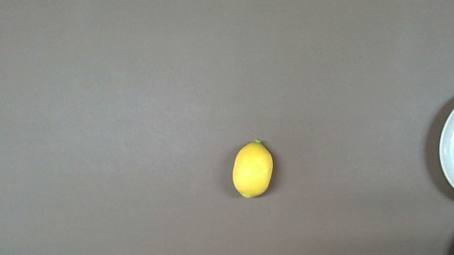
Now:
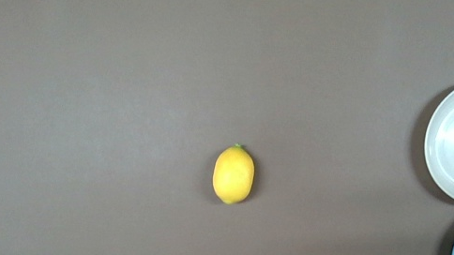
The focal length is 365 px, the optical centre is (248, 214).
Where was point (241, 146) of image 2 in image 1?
[261, 142]
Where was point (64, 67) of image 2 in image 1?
[92, 61]
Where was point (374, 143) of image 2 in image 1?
[390, 143]
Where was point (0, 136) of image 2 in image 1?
[28, 126]
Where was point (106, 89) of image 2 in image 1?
[132, 83]
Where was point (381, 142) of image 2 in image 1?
[397, 141]
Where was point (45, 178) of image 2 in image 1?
[70, 168]
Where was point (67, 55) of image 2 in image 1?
[95, 50]
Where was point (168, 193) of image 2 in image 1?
[188, 186]
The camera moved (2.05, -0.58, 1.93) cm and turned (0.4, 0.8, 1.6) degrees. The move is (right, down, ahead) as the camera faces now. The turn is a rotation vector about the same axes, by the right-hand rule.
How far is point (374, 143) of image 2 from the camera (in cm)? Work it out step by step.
In image 1: (390, 143)
Lens distortion: small
With the camera's turn undone = (390, 143) rotated by (-0.4, -0.8, -1.6) degrees = (382, 142)
Disparity in x = 382 - 374 = 8 px, too small to triangulate
Estimated depth: about 58.8 cm
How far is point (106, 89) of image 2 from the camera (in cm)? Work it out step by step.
In image 1: (132, 83)
Lens distortion: small
With the camera's turn undone = (132, 83) rotated by (-0.4, -0.8, -1.6) degrees = (123, 89)
Disparity in x = 123 - 106 = 17 px
Pixels from centre = 123 - 248 = -125 px
Depth = (focal length * move right - pixels from centre * move ahead) / disparity = (365 * 2.05 - (-125) * 1.93) / 17 = (748.25 - (-241.25)) / 17 = 989.5 / 17 = 58.2 cm
